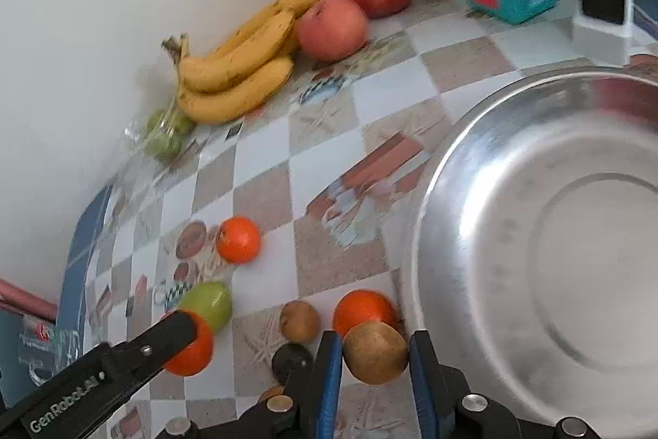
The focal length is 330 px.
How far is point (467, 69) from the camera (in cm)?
22.8
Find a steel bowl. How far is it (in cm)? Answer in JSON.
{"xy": [580, 216], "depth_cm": 16.1}
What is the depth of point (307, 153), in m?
0.264
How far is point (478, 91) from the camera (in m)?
0.217
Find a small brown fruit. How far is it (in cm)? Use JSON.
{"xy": [374, 348], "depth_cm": 12.0}
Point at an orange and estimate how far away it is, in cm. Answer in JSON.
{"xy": [362, 304], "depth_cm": 16.6}
